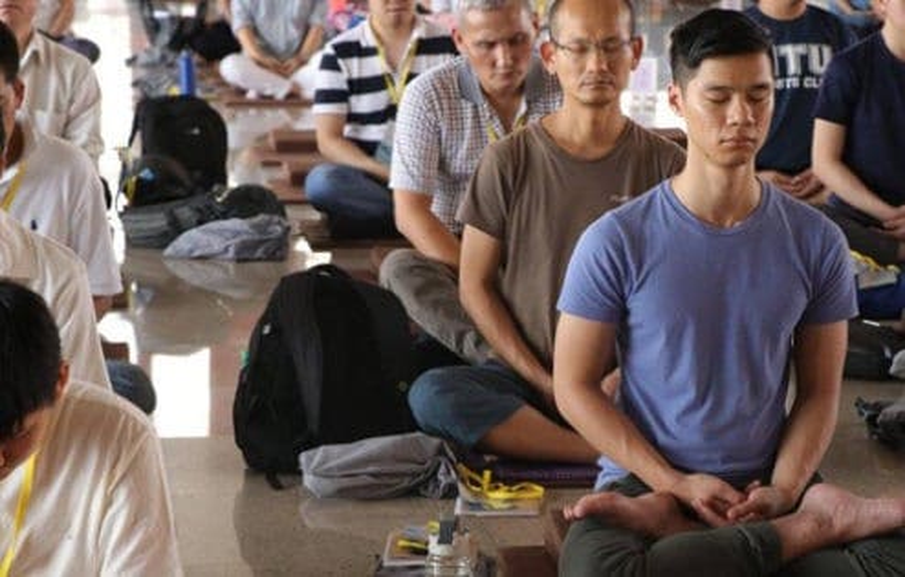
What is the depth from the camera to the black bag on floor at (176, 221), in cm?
888.8
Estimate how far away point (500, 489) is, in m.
5.31
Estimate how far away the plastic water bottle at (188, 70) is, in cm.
1396.5
